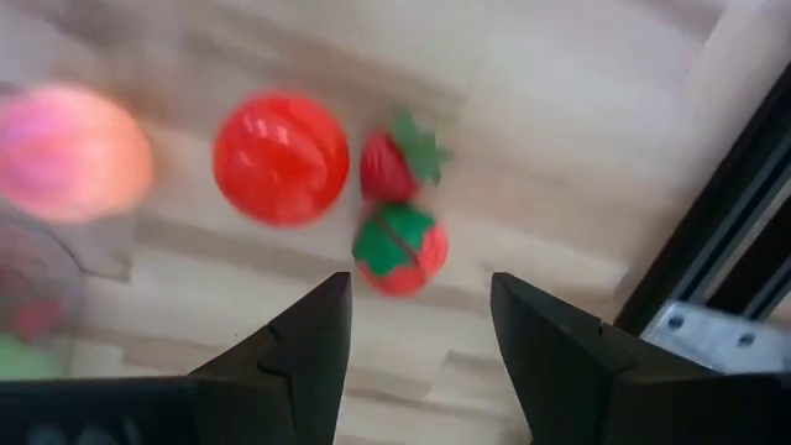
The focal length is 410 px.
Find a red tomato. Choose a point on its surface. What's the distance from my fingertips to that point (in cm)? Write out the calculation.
Where the fingertips would meet: at (432, 290), depth: about 10.9 cm
Red tomato: at (281, 150), depth: about 15.1 cm
Forward = object depth - fingertip depth = 15.1 - 10.9 = 4.2 cm
Right of the fingertips: about -5.2 cm
Down from the fingertips: about -4.5 cm
Total distance = sqrt(forward^2 + right^2 + down^2) = sqrt(4.2^2 + (-5.2)^2 + (-4.5)^2) = 8.1 cm
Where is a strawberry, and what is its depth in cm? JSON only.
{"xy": [404, 156], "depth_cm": 16.9}
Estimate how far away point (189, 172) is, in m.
0.189
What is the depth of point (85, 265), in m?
0.203
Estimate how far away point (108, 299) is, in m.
0.213
